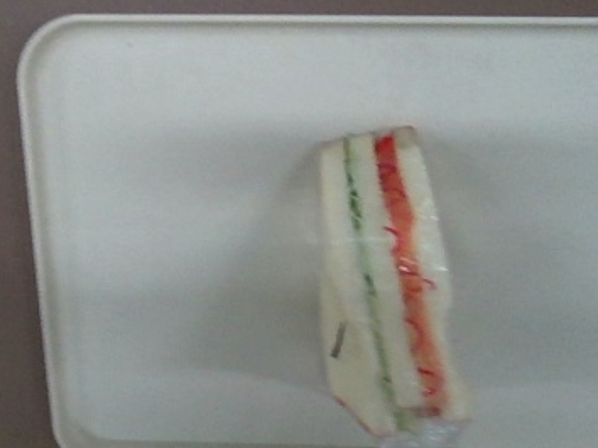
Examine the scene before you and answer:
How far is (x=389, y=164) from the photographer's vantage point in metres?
0.324

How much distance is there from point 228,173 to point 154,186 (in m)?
0.040

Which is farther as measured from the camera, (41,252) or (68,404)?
(68,404)

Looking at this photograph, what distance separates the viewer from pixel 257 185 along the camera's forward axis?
1.143 feet

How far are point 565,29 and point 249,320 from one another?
21.7cm

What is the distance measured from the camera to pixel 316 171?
1.142 ft

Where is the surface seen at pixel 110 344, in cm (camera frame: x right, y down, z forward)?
(-11.0, 7.0, 37.1)

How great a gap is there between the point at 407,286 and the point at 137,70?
0.556ft

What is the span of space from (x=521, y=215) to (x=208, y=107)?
17.4 centimetres

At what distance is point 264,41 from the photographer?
327 mm

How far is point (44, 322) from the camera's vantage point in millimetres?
360

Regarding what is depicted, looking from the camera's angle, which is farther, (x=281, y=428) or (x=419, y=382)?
(x=281, y=428)

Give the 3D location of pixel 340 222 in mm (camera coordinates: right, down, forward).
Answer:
(18, 0, 311)

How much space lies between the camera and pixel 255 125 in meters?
0.339

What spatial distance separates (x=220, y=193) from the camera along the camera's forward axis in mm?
348

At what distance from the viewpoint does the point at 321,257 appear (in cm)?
36.3

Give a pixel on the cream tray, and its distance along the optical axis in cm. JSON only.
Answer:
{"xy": [173, 218], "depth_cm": 35.1}

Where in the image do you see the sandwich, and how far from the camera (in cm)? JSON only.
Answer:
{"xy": [391, 284], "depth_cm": 29.4}

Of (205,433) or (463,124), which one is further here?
(205,433)
